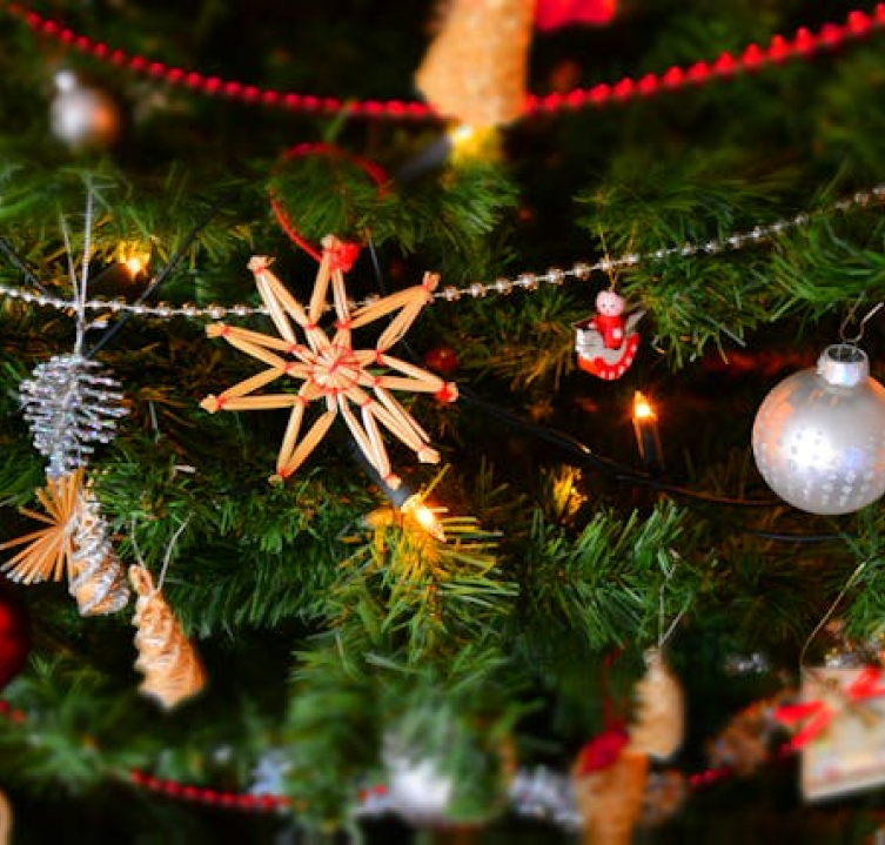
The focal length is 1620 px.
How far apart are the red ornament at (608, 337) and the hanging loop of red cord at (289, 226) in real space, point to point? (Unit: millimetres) roughly 132 mm
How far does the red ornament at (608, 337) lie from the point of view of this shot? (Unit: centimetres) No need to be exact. roughly 64 cm
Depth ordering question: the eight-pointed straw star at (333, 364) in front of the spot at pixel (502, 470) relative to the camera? yes
